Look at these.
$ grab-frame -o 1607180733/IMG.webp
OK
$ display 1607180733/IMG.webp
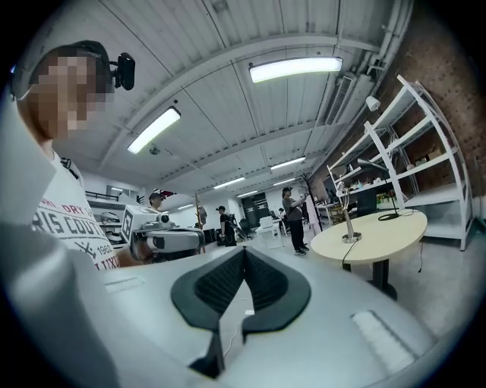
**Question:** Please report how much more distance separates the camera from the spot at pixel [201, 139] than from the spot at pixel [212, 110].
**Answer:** 58 cm farther.

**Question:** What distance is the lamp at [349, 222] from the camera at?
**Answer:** Looks like 63 cm.

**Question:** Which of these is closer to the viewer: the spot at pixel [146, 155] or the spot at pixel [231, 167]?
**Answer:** The spot at pixel [146, 155] is closer.

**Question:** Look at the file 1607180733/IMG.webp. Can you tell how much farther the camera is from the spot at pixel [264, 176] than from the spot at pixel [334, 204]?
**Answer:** Around 122 cm deeper.

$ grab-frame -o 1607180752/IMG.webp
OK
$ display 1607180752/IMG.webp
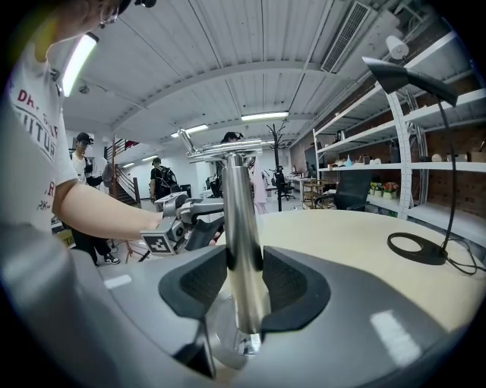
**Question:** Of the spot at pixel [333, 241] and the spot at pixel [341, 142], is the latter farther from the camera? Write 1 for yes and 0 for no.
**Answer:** 1

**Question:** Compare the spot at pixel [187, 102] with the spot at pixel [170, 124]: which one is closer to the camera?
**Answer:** The spot at pixel [187, 102] is closer.

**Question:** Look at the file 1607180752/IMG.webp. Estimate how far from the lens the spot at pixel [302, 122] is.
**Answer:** The depth is 351 cm.

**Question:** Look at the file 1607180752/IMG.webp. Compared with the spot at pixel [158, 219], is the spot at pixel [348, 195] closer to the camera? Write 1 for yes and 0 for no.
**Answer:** 0

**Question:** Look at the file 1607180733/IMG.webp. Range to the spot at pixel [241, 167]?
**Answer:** Estimated at 391 cm.

